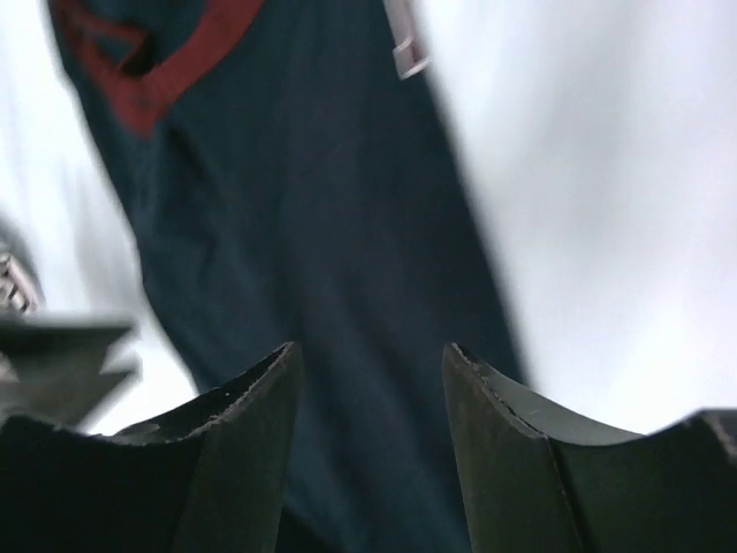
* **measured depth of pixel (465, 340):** 8.9 inches
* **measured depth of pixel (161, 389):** 15.4 inches
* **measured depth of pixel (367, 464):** 11.2 inches
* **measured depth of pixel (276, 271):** 10.8 inches
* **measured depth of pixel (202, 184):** 11.3 inches
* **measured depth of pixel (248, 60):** 9.6 inches
